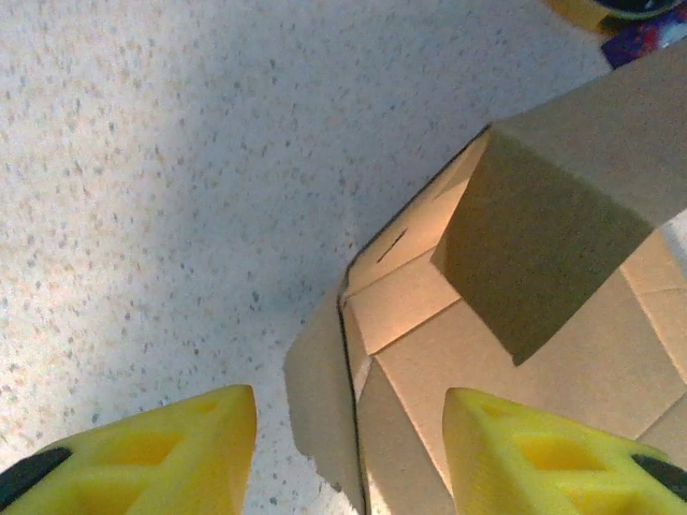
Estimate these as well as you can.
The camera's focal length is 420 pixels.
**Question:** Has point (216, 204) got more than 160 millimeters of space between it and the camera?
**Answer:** Yes.

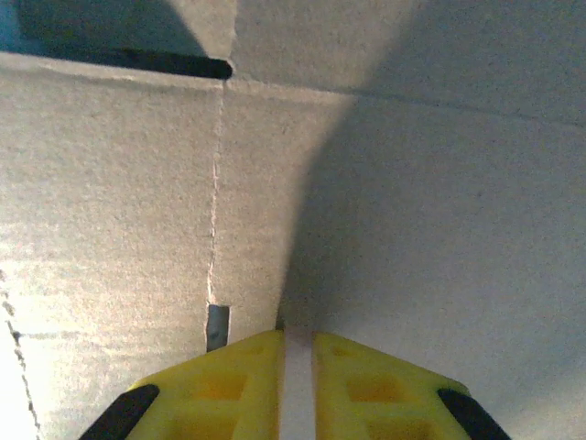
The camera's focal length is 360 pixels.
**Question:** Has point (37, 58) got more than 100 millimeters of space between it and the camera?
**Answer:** No.

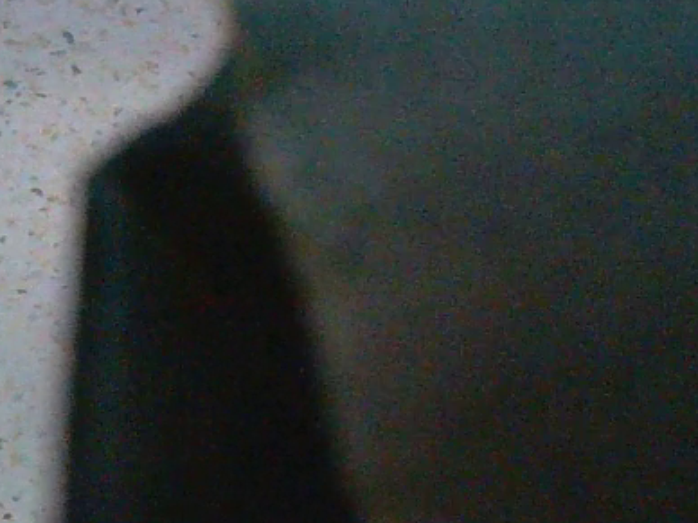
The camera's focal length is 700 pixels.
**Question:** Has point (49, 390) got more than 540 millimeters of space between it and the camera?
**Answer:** No.

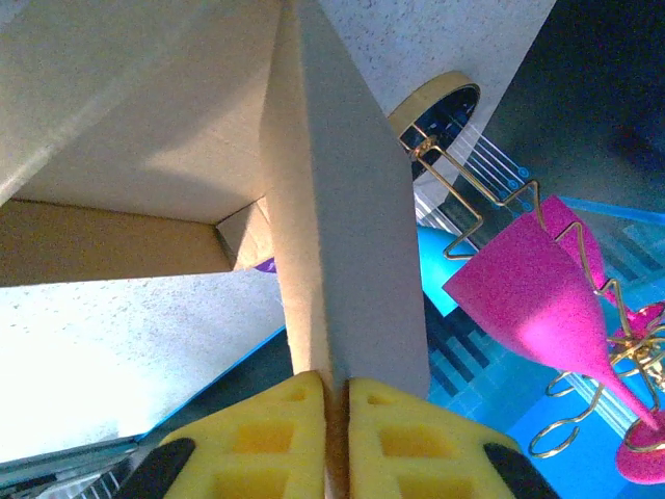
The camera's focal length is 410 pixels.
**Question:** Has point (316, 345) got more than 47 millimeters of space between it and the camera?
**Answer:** Yes.

